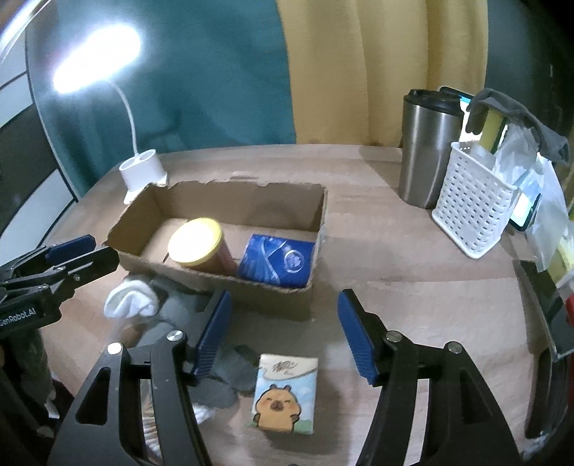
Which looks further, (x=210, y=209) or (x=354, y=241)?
(x=210, y=209)

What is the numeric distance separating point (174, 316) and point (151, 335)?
28 millimetres

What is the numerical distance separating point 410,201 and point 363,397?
26.9 centimetres

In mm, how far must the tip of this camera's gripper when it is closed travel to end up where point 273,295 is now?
35

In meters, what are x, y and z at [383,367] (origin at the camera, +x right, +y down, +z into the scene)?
(0.035, 0.046, 0.062)

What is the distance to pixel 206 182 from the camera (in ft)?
0.841

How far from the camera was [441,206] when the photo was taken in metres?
0.239

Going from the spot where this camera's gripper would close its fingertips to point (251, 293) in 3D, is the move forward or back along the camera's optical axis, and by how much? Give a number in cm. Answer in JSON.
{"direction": "forward", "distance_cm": 4.0}

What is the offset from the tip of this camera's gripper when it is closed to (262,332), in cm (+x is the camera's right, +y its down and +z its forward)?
(-2.2, 5.3, 6.6)

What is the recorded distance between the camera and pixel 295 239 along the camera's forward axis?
0.783 feet

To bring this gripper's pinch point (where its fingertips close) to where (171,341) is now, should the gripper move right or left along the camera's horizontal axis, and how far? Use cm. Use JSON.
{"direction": "left", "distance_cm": 4.3}

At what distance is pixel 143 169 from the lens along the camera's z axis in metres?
0.370

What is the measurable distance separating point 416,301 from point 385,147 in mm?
370

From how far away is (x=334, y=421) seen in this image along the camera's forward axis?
0.129 metres

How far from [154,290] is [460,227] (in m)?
0.352

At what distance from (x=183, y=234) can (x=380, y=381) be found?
20.3 cm

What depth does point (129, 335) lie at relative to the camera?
157 mm

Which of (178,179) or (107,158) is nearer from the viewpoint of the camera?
(178,179)

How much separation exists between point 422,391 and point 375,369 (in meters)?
0.143

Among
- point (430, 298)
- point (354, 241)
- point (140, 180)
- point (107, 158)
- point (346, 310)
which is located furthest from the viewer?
point (107, 158)

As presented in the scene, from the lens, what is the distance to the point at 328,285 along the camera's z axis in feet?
0.732

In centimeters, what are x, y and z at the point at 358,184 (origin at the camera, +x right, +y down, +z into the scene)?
(12.2, -8.5, 34.0)

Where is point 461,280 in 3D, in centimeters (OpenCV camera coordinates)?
(20.8, 5.2, 19.3)

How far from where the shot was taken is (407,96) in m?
0.213

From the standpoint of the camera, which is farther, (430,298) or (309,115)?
(309,115)

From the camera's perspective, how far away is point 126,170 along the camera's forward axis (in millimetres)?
352

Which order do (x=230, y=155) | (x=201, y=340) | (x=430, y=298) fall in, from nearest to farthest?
(x=201, y=340) < (x=430, y=298) < (x=230, y=155)
